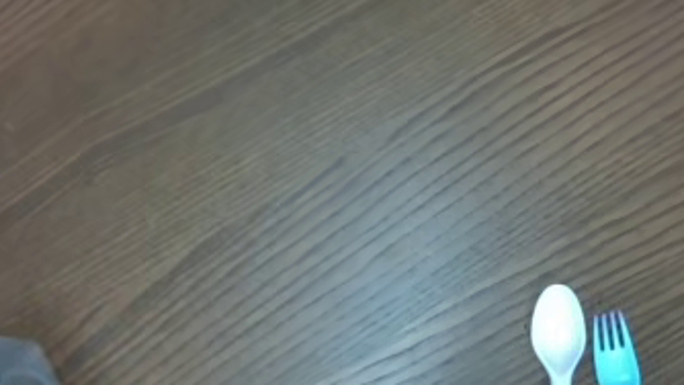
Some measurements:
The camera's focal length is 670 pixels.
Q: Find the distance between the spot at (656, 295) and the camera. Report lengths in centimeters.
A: 39.2 cm
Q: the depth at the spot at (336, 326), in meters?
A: 0.427 m
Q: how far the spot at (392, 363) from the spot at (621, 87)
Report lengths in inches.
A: 9.2 in
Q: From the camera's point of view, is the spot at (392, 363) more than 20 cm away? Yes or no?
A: yes
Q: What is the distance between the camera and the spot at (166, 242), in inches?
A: 18.2 in
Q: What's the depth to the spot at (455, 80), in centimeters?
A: 44.8 cm
